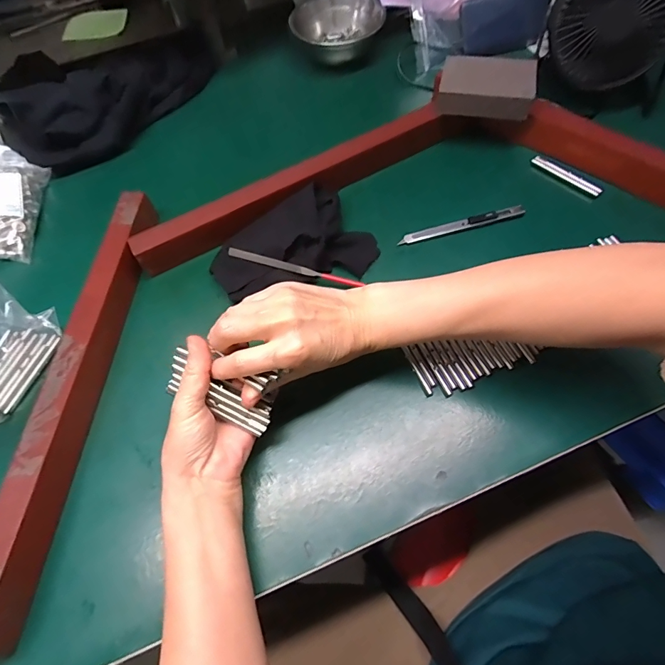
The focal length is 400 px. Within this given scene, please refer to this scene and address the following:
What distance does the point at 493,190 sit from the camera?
1.491ft

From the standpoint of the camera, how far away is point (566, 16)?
1.543 ft

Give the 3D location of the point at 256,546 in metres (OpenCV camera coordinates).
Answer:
(-0.055, 0.156, 0.290)

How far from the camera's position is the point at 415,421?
324 mm

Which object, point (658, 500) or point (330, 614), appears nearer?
point (330, 614)

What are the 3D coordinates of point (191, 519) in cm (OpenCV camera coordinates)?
(-9.4, 12.5, 26.6)

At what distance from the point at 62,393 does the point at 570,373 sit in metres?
0.416

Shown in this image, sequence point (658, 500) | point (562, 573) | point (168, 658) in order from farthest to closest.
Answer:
1. point (658, 500)
2. point (562, 573)
3. point (168, 658)

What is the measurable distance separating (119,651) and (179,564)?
84 millimetres

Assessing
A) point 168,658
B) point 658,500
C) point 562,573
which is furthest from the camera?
point 658,500

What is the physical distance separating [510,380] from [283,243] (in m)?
0.235

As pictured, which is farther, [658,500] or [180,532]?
[658,500]

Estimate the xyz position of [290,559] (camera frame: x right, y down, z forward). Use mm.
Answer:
(-30, 163, 286)

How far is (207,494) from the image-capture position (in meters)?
0.274

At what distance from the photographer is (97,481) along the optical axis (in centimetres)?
32.4

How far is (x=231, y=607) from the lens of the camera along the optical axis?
251 millimetres

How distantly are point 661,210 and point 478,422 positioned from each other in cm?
28.7

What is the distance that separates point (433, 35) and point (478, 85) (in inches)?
6.40

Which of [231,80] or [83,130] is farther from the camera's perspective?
[231,80]

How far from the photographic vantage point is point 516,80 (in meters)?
0.423

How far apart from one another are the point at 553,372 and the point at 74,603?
0.405 m

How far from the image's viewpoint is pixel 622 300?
22.7cm

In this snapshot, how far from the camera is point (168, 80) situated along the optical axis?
53.1cm
